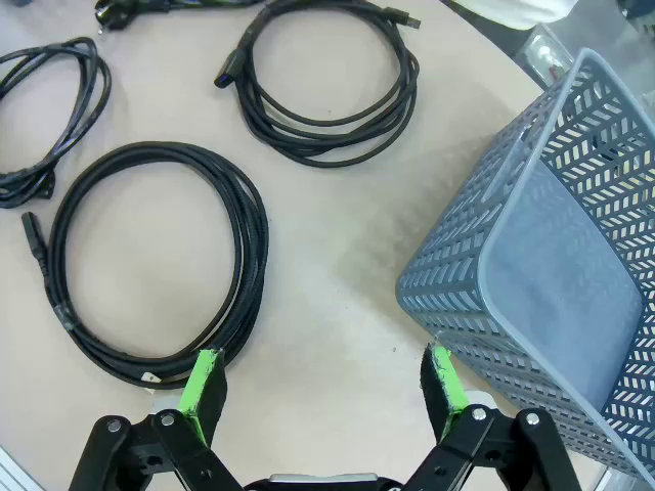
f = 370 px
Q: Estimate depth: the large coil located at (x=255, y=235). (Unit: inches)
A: 9.5 inches from the camera.
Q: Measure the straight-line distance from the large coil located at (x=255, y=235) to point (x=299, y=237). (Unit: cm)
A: 3.3 centimetres or so.
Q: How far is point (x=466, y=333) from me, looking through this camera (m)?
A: Estimated at 0.200 metres.
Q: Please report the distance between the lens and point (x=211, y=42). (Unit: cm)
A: I'd estimate 26.7 centimetres.
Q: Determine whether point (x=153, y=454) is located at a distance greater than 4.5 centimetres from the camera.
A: yes
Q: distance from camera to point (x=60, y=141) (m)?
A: About 0.212 metres from the camera.
